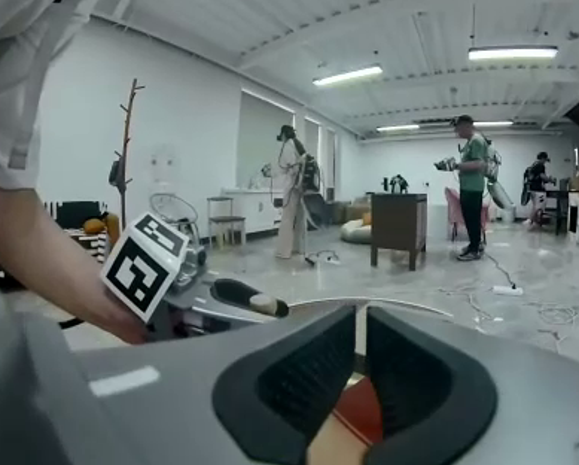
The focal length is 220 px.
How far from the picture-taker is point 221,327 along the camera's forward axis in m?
0.234

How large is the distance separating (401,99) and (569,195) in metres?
3.745

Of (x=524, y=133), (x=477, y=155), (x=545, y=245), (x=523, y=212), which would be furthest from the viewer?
(x=523, y=212)

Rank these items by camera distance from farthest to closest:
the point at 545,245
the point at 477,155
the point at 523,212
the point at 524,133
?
the point at 523,212 > the point at 524,133 > the point at 545,245 > the point at 477,155

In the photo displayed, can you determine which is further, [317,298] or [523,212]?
[523,212]

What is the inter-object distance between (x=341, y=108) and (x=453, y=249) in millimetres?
3949

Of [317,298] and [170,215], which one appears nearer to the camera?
[317,298]

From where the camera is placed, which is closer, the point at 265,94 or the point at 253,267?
the point at 253,267

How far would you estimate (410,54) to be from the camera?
7.772ft

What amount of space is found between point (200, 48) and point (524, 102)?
6.050 meters

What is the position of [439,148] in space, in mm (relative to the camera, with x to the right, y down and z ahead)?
(3181, -1807, 3903)

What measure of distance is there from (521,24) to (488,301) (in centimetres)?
320.8

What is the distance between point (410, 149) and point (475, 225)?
3.031 m

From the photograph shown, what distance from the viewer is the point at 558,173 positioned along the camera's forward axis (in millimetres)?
2572

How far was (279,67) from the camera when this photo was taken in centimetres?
337.6

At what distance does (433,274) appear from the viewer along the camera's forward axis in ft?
5.810

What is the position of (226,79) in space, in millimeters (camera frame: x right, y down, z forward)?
(-1163, -2409, 3309)

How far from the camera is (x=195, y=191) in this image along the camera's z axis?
10.921ft

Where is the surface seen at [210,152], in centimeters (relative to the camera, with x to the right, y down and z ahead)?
(-124.7, -116.8, 340.9)

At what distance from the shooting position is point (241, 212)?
11.187 feet

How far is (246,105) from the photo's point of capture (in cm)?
377.0

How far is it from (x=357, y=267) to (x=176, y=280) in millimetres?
2184

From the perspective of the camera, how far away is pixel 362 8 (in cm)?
168.7
